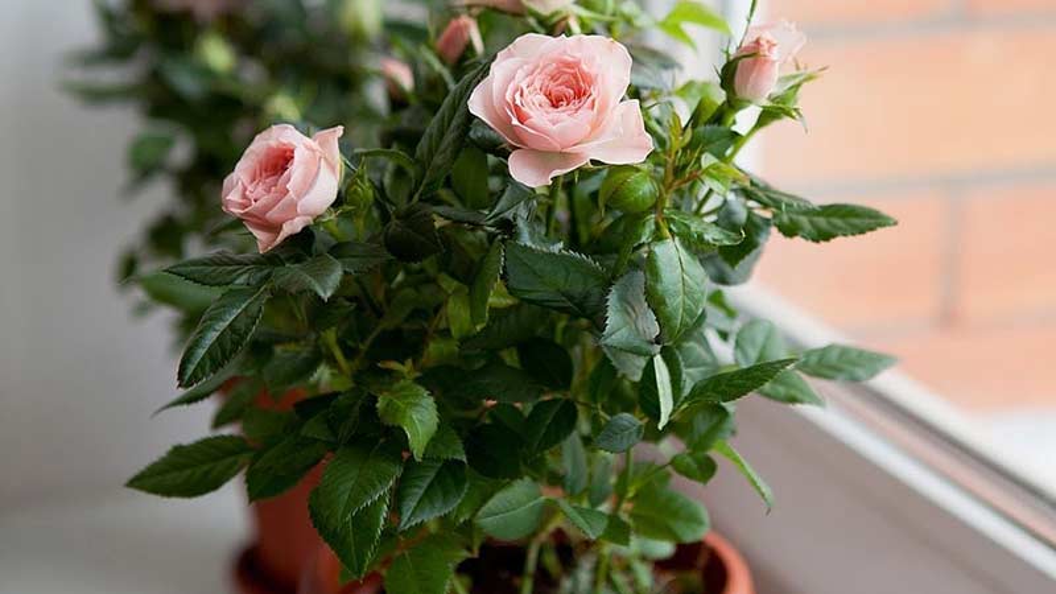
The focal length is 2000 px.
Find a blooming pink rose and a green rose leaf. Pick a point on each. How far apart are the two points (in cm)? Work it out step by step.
Blooming pink rose: pixel (561, 106), depth ≈ 55.3 cm
Green rose leaf: pixel (448, 132), depth ≈ 58.3 cm
Gap in the image plane ≈ 3.3 cm
Depth gap = 58.3 − 55.3 = 3.0 cm
Straight-line distance = √(gap in the image plane² + depth gap²) = √(3.3² + 3.0²) = 4.5 cm
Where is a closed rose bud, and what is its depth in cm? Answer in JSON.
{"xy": [284, 182], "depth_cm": 56.7}
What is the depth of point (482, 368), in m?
0.613
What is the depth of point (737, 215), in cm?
60.2
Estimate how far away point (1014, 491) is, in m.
0.679
